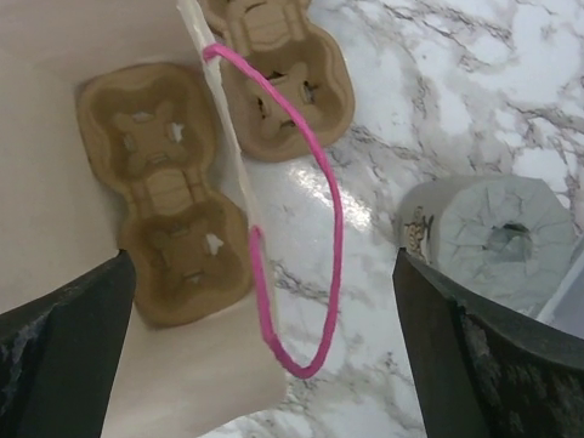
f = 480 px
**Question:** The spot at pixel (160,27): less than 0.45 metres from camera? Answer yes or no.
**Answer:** Yes.

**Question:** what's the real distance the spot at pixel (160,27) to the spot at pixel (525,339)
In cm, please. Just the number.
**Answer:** 32

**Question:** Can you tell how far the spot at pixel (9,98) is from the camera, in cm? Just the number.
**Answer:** 27

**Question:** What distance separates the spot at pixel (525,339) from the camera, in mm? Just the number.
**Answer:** 83

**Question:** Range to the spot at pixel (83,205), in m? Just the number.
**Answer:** 0.35

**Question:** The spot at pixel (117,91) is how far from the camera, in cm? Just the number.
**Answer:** 39

